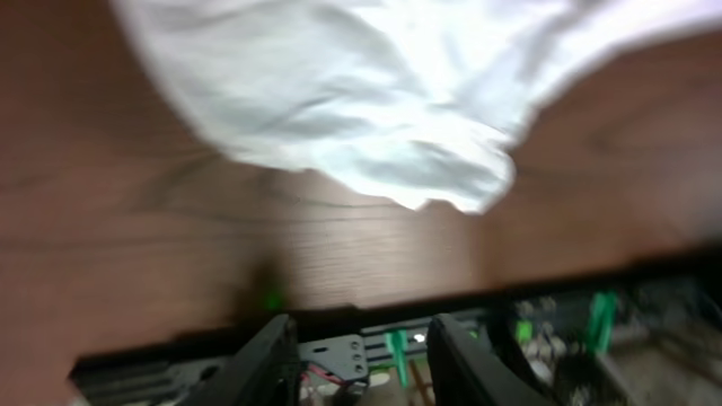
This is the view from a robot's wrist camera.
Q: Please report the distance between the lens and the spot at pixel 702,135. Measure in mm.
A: 336 millimetres
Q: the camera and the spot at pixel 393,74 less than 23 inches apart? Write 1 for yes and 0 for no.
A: 1
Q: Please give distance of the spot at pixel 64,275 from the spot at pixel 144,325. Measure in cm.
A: 8.7 centimetres
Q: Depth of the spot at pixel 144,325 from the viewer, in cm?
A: 37.3 centimetres
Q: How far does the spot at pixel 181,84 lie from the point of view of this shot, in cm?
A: 26.9 centimetres
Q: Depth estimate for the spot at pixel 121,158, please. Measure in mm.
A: 290 millimetres
